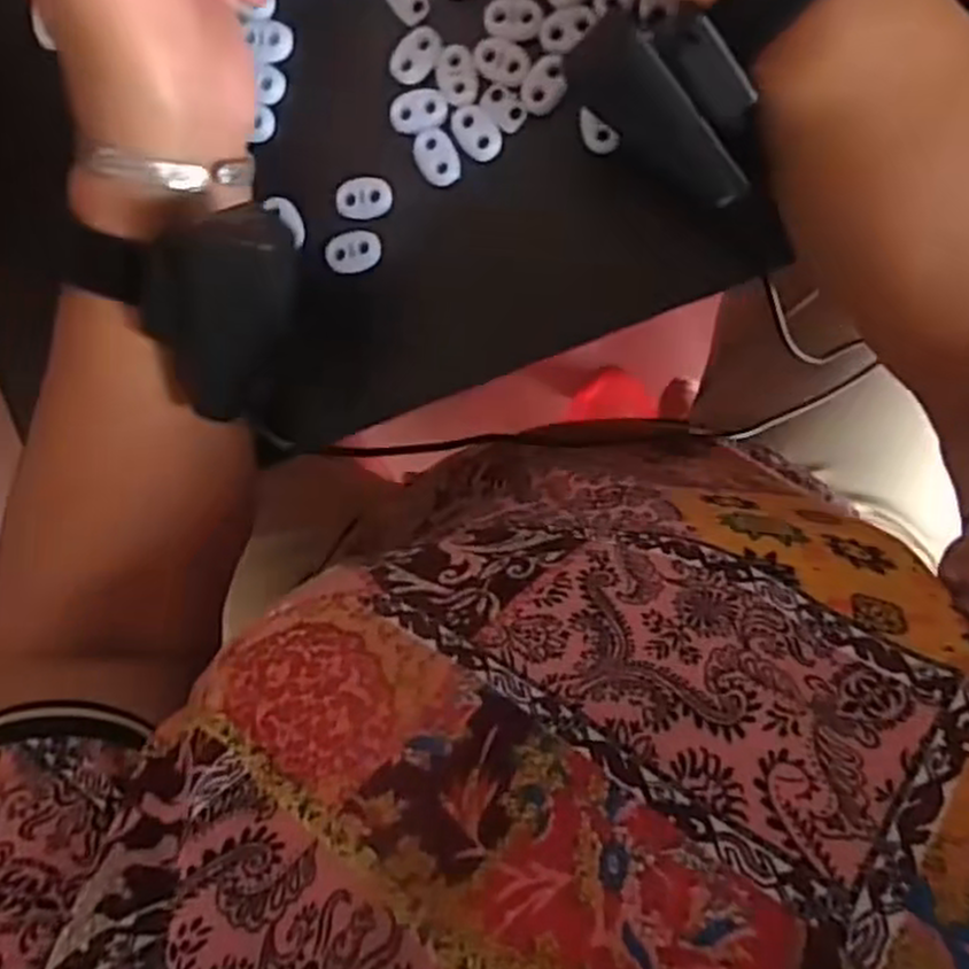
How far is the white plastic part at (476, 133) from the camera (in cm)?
34.0
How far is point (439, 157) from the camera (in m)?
0.34
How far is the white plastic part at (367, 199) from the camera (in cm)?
35.0
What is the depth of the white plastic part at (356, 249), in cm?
35.4
